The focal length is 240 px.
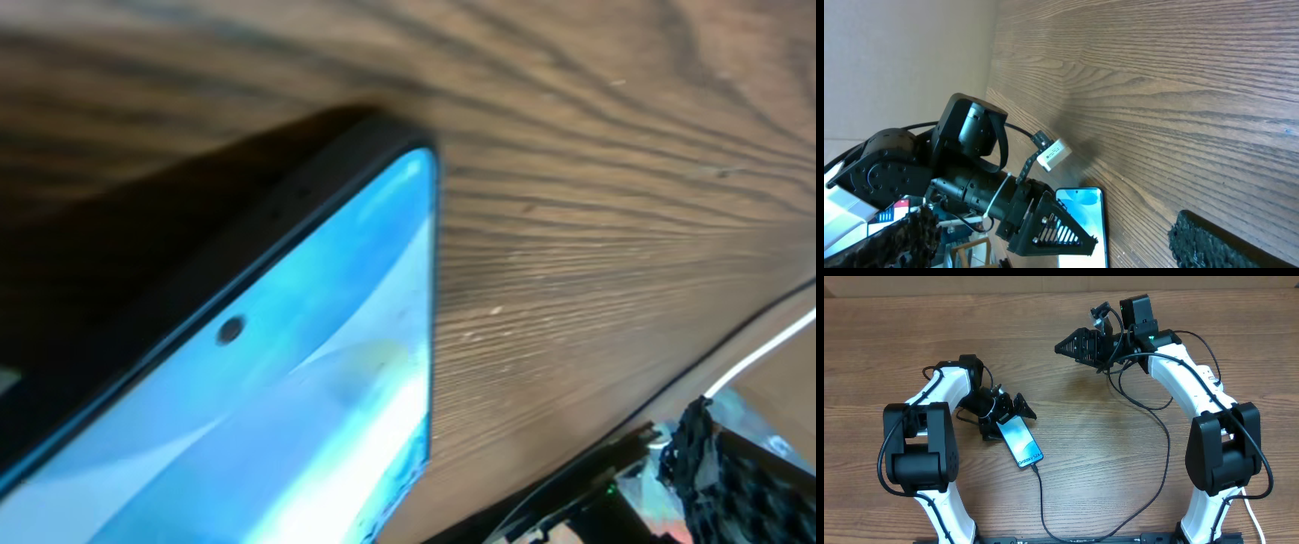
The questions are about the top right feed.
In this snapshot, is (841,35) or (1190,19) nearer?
(1190,19)

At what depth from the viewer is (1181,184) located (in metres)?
0.23

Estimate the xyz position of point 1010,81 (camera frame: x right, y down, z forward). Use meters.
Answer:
(-0.128, -0.133, 0.633)

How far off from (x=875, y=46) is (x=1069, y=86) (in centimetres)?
62.1

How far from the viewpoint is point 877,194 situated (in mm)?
226

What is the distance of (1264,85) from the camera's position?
0.18m

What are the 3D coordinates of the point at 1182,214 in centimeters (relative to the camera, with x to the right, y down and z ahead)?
(4.6, 3.1, 9.0)

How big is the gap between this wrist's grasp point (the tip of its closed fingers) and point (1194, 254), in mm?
49

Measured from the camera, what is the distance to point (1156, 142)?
25.3 cm

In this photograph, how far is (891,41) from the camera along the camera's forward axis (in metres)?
0.68

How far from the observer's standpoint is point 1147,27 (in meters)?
0.27

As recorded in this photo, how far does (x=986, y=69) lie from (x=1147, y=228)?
73.4cm

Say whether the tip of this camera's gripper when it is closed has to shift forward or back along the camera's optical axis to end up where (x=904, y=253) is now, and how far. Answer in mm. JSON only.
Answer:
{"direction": "back", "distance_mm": 22}

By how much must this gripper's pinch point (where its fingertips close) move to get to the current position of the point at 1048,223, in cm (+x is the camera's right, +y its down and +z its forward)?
(-1.1, 6.0, 15.6)

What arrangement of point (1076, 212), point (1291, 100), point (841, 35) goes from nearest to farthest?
point (1291, 100) → point (1076, 212) → point (841, 35)

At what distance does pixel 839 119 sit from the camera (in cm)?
67.0

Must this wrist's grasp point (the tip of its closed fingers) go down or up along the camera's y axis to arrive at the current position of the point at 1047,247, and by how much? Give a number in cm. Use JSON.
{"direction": "down", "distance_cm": 7.9}

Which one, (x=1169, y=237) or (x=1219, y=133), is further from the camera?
(x=1169, y=237)

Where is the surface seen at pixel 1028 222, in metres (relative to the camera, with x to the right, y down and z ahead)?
(-0.030, 0.087, 0.234)

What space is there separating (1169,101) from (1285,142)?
9.8 cm

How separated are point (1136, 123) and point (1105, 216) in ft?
0.42

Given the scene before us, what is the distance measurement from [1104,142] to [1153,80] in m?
0.10

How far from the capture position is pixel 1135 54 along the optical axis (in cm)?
28.3

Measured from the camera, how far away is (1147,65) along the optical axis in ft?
0.87

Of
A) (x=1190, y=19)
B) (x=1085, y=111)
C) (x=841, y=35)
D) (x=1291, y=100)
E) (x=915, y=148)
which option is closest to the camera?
(x=1291, y=100)

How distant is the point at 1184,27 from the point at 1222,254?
0.23 meters

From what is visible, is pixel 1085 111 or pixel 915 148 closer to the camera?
pixel 915 148
